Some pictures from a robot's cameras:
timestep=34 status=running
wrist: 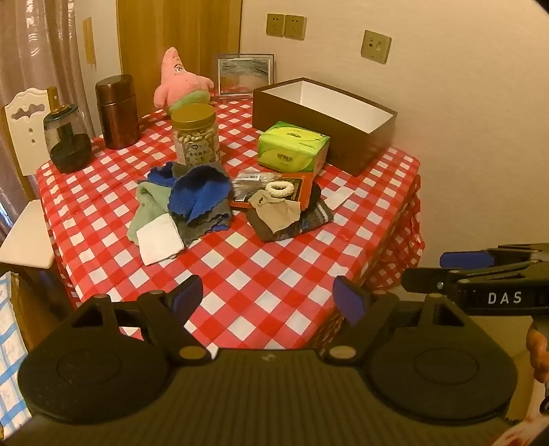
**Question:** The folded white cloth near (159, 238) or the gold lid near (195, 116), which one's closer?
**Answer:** folded white cloth

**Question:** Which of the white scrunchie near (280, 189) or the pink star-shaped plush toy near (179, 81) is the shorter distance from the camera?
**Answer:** white scrunchie

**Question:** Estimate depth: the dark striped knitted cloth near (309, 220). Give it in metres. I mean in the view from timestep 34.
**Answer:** 0.447

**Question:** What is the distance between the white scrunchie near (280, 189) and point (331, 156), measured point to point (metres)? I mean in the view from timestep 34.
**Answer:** 0.199

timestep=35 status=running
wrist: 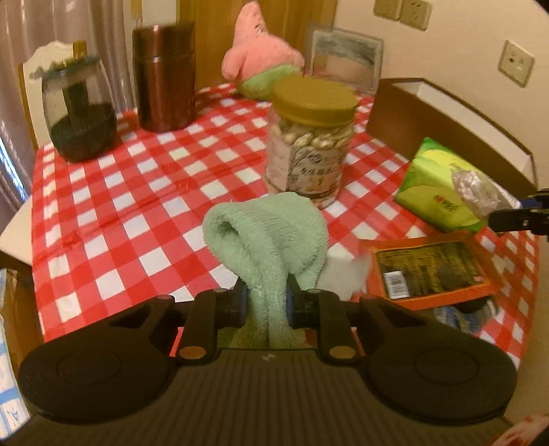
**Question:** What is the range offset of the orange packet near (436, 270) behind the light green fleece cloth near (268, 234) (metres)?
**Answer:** 0.093

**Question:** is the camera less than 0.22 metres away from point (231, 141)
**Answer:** no

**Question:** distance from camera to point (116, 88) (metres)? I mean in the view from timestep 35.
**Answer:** 1.033

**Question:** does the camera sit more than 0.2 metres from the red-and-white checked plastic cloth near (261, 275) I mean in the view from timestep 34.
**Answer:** yes

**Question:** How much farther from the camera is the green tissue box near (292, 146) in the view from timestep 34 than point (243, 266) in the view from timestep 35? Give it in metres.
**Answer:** 0.366

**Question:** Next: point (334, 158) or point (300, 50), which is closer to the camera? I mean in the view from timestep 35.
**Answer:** point (334, 158)

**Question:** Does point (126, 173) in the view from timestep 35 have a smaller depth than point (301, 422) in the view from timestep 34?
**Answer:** no

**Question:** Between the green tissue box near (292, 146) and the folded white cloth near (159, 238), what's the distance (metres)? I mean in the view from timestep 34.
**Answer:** 0.307

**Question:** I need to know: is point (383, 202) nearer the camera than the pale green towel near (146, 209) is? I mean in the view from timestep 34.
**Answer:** no

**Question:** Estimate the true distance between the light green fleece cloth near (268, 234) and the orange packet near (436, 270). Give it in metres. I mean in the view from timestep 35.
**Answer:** 0.210

